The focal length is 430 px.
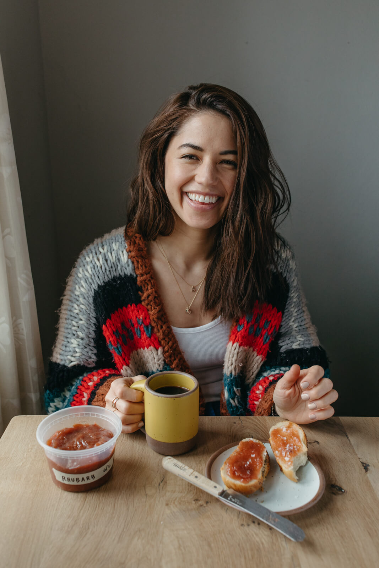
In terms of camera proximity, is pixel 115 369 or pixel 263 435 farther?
pixel 115 369

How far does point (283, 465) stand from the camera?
0.80 metres

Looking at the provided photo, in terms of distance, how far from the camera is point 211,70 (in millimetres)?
1696

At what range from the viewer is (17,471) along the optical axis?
2.65ft

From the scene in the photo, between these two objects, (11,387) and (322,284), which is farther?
(322,284)

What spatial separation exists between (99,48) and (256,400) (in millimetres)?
1380

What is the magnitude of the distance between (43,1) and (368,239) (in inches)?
62.5

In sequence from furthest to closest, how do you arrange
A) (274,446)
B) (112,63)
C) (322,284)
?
(322,284), (112,63), (274,446)

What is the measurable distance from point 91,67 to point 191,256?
0.84 m

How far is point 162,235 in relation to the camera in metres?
1.42

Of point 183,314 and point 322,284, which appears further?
point 322,284

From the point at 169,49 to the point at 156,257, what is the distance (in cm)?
85

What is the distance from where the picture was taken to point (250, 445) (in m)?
0.84

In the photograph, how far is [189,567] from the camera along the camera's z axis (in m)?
0.63

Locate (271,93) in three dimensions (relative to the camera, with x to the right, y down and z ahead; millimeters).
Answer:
(330, -761, 1737)

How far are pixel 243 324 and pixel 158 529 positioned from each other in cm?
71

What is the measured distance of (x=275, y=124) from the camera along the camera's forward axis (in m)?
1.77

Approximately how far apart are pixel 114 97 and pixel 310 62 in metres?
0.78

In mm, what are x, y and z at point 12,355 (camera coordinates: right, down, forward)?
(-475, 193, 1163)

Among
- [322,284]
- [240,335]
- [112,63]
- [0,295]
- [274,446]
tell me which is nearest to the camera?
[274,446]

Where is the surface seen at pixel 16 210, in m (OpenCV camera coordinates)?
(-0.45, -0.19, 1.12)

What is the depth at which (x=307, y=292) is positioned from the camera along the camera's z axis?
1985 millimetres

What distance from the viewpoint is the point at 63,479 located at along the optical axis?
0.76m
